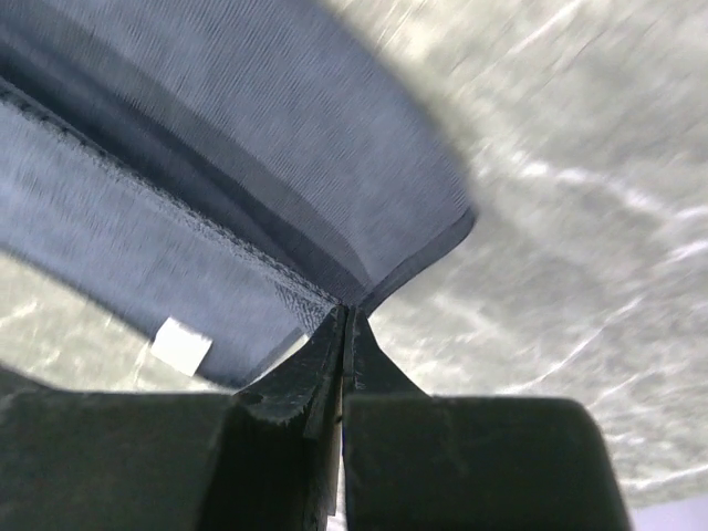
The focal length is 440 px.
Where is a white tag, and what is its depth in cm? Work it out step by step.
Location: (180, 344)
Opposite edges: (157, 334), (202, 360)
Size in pixels = √((202 - 157)² + (360 - 334)²) = 52 px
Real size ≈ 2.7 cm
Distance from the camera = focal length × real size / size in pixels = 440 × 2.7 / 52 = 22.8 cm
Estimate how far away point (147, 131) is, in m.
0.148
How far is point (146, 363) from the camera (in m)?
0.250
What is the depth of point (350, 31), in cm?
11.8
